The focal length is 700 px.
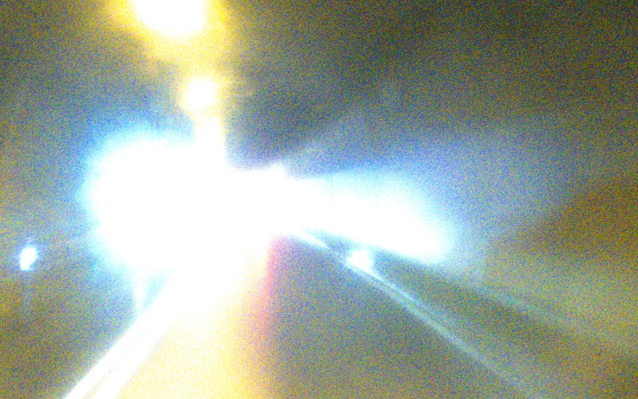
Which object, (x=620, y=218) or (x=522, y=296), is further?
(x=522, y=296)

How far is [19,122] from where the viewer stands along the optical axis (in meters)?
18.9

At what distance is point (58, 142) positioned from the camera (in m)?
22.2

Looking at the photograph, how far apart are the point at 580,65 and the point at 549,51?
82 cm

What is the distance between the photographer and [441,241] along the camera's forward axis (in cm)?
1452

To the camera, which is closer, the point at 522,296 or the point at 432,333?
the point at 432,333

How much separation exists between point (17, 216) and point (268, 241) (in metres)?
13.5

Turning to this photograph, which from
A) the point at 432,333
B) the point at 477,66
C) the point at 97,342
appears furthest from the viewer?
the point at 477,66

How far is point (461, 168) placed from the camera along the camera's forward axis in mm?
13063

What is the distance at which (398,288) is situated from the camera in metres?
11.8

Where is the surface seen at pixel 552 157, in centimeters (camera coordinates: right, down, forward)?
(309, -53, 943)

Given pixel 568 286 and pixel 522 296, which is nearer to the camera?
pixel 568 286

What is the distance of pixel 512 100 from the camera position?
10725mm

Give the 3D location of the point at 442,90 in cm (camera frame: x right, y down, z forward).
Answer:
(241, -204, 1392)

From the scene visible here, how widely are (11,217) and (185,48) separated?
6.52 m

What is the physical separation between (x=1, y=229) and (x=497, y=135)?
1277cm

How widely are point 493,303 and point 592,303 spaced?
207 cm

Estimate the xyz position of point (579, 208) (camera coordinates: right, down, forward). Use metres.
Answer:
(3.17, 0.11, 8.71)

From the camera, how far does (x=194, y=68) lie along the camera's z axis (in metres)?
18.6

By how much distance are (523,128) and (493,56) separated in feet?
3.97

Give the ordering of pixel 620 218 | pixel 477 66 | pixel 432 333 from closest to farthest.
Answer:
pixel 620 218 → pixel 432 333 → pixel 477 66

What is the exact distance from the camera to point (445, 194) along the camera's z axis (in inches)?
586

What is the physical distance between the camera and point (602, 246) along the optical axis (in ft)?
26.4
